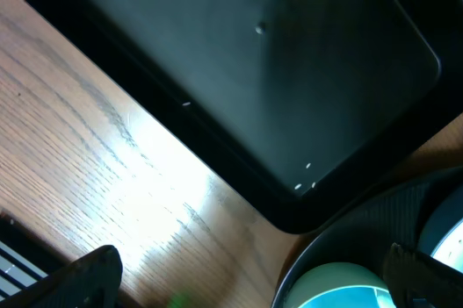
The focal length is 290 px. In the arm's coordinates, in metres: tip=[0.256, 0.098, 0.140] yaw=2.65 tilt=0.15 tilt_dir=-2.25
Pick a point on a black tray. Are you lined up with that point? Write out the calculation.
Black tray: pixel (289, 84)
Going straight down, the gripper lands at: (247, 143)
Gap right in the image ≈ 0.033 m
Gap up in the image ≈ 0.048 m
Image right, in the arm's axes = (cos(yaw), sin(yaw)) = (cos(2.65), sin(2.65)) = (-0.882, 0.472)
Image up, in the arm's axes = (-sin(yaw), cos(yaw)) = (-0.472, -0.882)
Move = gap right × image right + gap up × image up = 0.033 × (-0.882, 0.472) + 0.048 × (-0.472, -0.882) = (-0.052, -0.027) m
Goal = tip + move = (0.256, 0.098) + (-0.052, -0.027) = (0.204, 0.071) m
Length of the move = √((-0.052)² + (-0.027)²) = 0.059 m
Lined up (within 0.02 m)? 0.059 ≥ 0.02, so no
